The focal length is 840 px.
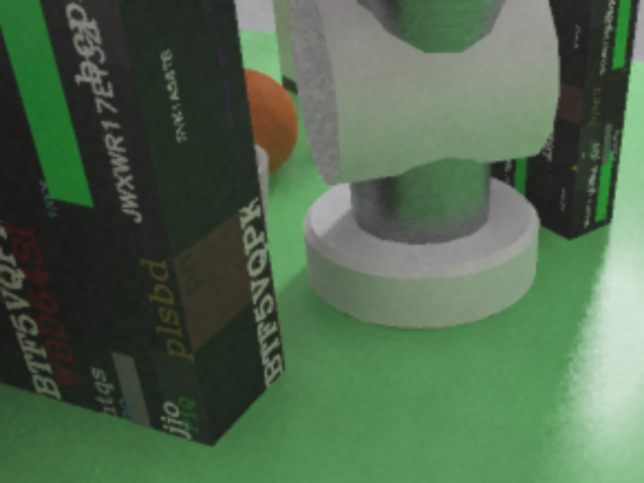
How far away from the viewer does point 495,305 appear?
0.399 m

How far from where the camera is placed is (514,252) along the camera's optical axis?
39.5cm

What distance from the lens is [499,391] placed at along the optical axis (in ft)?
1.166

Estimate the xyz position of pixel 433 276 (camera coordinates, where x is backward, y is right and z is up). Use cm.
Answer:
(-38.3, 5.1, -1.6)

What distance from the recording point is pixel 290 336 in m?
0.406

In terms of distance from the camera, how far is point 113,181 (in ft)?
0.972

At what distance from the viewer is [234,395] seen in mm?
349

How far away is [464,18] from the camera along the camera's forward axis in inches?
13.57

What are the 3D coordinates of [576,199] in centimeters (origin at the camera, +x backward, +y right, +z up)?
(-45.4, 14.0, 2.4)

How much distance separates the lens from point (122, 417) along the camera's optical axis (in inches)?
14.20

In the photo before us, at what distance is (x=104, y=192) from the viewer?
30.1 cm
